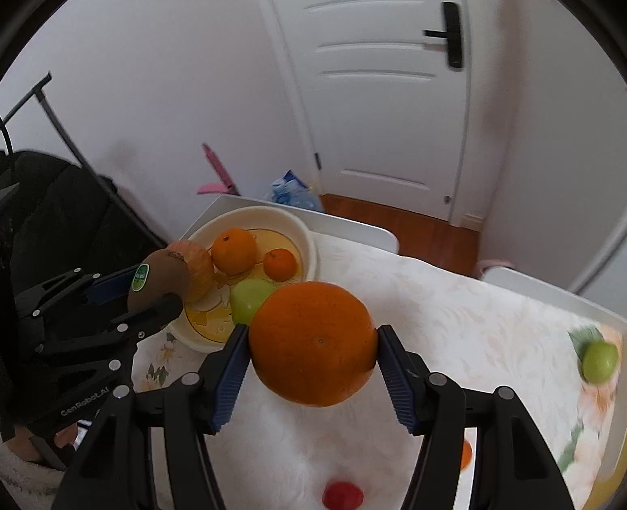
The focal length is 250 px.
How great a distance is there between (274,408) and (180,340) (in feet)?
0.387

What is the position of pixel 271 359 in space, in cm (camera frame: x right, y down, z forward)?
(-1.8, 4.3, 9.6)

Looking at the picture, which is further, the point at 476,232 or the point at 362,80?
the point at 476,232

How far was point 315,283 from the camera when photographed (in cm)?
11.7

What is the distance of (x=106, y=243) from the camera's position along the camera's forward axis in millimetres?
406

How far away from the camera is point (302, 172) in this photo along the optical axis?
52.16 inches

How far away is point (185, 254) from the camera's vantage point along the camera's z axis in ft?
0.785

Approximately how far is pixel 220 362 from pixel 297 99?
48.42 inches

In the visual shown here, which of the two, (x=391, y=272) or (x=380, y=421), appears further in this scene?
(x=391, y=272)

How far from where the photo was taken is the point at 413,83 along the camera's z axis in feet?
2.412

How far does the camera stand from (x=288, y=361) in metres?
0.094

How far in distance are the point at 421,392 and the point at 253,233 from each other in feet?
0.972

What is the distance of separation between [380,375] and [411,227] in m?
1.145

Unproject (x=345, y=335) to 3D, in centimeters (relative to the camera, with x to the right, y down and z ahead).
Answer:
(1.3, 3.3, 9.8)

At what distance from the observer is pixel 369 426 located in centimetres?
17.1

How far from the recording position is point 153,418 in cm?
5.5

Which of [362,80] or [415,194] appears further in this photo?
[415,194]
